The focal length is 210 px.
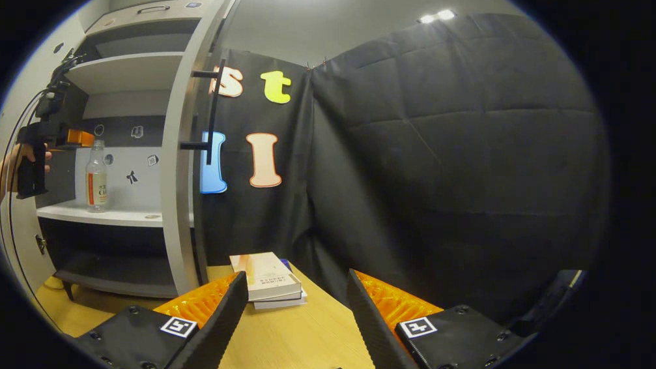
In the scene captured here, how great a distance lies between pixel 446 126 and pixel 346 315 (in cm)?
79.8

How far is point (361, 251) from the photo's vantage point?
2.974 ft

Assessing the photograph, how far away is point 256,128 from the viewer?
0.946m

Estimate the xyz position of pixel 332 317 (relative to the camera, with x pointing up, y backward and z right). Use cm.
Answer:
(-44.1, -49.7, 3.0)

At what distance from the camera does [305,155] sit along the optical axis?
44.40 inches

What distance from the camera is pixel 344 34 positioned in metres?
1.299

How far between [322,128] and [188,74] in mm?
984

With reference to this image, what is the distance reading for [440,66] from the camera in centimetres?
63.6

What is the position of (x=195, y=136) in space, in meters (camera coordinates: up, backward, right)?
(0.111, -0.341, -0.259)

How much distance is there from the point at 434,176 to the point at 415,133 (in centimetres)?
20.4

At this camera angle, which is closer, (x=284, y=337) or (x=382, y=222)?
(x=284, y=337)

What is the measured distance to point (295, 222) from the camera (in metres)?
1.063

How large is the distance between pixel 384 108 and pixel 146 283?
1.122 m

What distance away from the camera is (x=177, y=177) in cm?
16.0

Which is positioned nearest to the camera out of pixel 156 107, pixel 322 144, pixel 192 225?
pixel 192 225

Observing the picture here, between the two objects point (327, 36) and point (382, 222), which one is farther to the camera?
point (327, 36)

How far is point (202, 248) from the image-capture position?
1.188ft

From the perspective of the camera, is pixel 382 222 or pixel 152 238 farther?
pixel 382 222

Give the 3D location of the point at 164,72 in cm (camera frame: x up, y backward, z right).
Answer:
(36.9, -36.4, -44.3)

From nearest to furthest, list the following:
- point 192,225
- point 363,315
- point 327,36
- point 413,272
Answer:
point 363,315, point 192,225, point 413,272, point 327,36

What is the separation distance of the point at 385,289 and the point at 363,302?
0.017 m

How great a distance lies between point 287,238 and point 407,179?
26.62 inches

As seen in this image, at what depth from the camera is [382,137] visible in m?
0.856
